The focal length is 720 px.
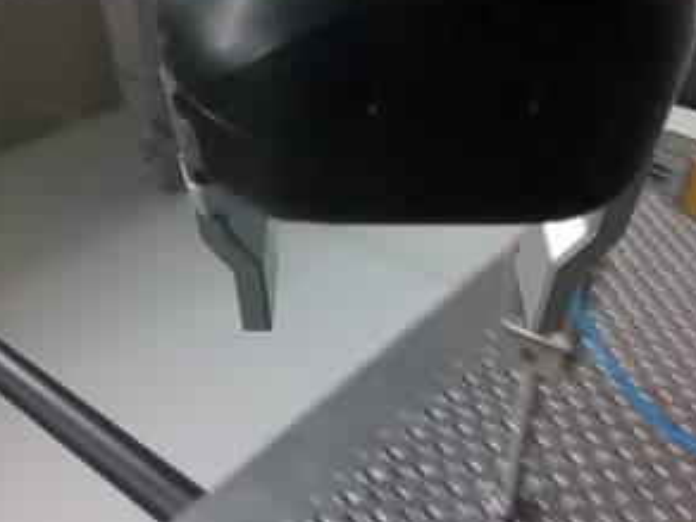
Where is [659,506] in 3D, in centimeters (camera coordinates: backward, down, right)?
(-37.8, 12.8, 16.3)

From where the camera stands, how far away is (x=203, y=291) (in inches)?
67.77

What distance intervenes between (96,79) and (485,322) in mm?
2457

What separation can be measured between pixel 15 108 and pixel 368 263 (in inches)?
56.03

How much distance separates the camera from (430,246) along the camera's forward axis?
1744 millimetres

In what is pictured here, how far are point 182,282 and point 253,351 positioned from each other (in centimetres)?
32.4

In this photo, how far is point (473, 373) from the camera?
46.8 centimetres

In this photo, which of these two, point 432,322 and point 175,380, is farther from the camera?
point 175,380

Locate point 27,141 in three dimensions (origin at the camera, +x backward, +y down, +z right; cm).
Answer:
(-249.9, -40.8, -109.9)

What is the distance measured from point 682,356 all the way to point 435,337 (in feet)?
0.529

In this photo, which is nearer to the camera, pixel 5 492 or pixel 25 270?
pixel 5 492

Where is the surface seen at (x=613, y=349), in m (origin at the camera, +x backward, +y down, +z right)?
(-0.484, 0.059, 0.178)

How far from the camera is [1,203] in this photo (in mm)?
2127

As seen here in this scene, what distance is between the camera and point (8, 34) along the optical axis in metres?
2.342

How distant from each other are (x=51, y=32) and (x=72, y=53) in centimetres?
10.4

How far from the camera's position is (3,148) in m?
2.447

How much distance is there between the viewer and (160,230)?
1.966 m

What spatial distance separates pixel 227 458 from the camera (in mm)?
1314

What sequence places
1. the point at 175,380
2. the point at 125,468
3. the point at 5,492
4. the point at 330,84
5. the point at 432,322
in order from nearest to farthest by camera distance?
the point at 330,84
the point at 125,468
the point at 432,322
the point at 5,492
the point at 175,380

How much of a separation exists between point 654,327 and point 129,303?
55.09 inches

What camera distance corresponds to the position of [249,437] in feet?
4.438

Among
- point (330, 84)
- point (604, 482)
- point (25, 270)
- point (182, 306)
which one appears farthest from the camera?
point (25, 270)

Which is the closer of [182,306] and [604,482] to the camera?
[604,482]
